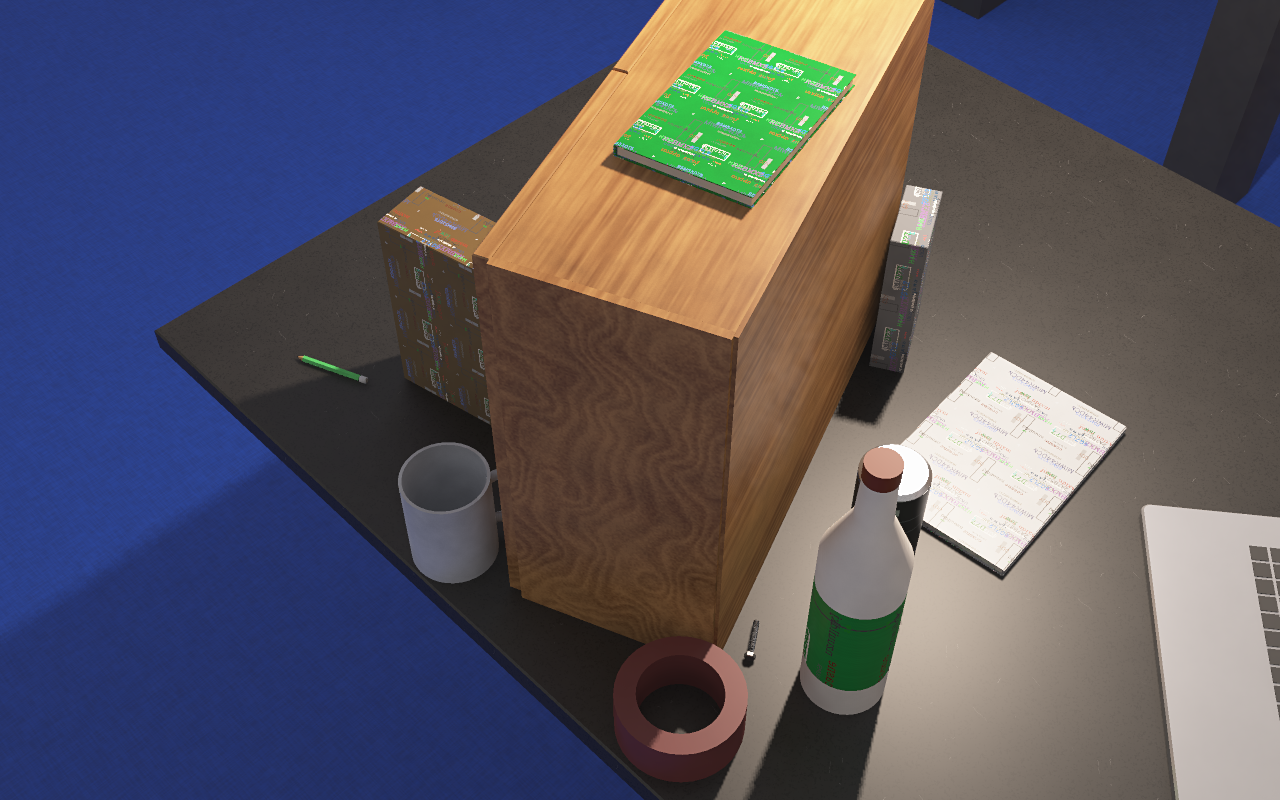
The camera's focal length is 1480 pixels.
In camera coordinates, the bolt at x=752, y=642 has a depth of 1.3 m.
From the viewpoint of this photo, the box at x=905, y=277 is 1.5 m away.
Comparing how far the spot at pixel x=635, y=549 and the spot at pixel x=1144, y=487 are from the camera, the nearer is the spot at pixel x=635, y=549.
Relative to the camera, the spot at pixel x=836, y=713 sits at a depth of 1.3 m.
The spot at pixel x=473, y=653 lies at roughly 2.4 m from the camera.
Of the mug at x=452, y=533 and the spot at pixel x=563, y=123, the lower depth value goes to the mug at x=452, y=533.
